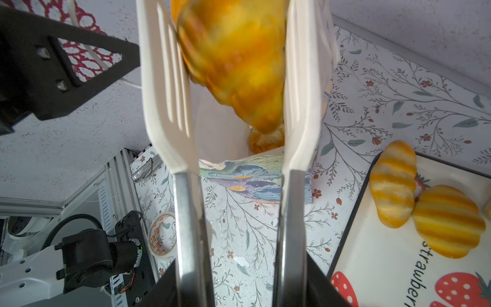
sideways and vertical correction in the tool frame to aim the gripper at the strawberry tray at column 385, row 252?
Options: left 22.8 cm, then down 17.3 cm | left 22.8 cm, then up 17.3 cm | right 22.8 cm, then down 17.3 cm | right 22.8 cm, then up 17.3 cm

right 22.8 cm, then down 17.3 cm

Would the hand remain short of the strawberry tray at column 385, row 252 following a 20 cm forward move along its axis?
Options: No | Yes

No

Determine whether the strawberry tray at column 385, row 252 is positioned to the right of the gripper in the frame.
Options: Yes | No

Yes

